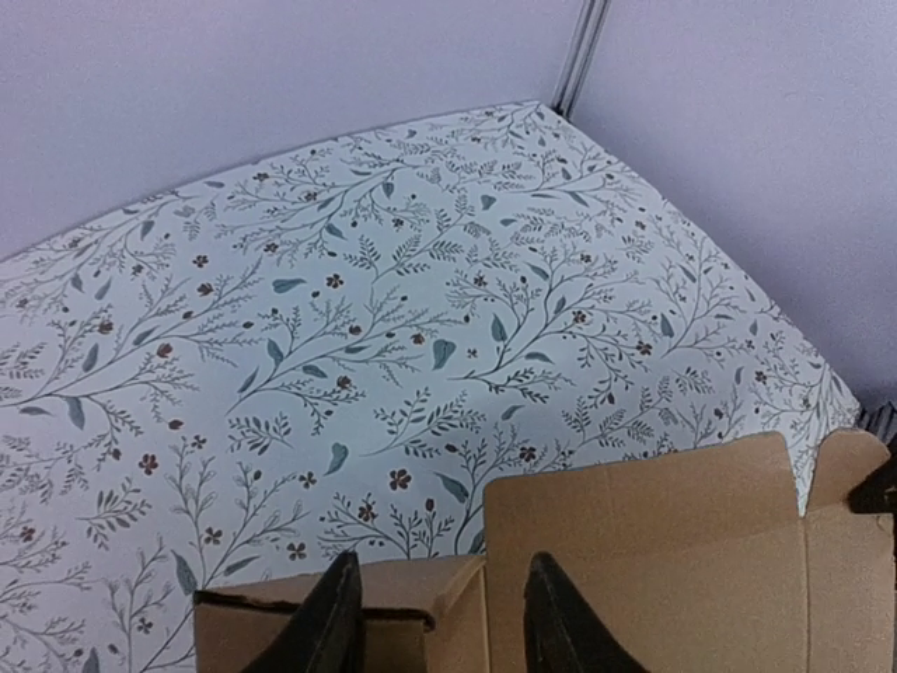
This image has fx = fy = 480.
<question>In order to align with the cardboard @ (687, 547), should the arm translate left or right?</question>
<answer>right</answer>
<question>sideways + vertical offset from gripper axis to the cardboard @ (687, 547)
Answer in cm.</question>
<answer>right by 11.5 / down by 8.7</answer>
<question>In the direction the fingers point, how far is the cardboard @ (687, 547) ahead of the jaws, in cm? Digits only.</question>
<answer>6.8</answer>
